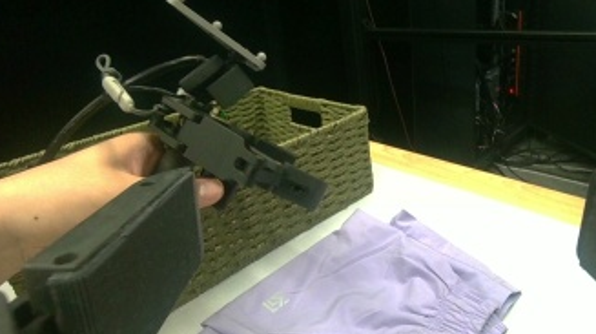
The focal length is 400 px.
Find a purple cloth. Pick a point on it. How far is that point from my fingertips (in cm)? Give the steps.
Where the fingertips would meet: at (375, 178), depth ~ 11.2 cm
Purple cloth: at (383, 303), depth ~ 34.5 cm
Ahead = object depth - fingertip depth = 34.5 - 11.2 = 23.3 cm
Right of the fingertips ~ 2.6 cm
Down from the fingertips ~ 12.3 cm
Total distance = sqrt(ahead**2 + right**2 + down**2) = sqrt(23.3**2 + 2.6**2 + 12.3**2) = 26.5 cm
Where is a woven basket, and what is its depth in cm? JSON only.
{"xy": [246, 229], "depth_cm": 43.1}
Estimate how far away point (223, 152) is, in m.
0.254
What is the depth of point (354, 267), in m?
0.395
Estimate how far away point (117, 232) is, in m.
0.062
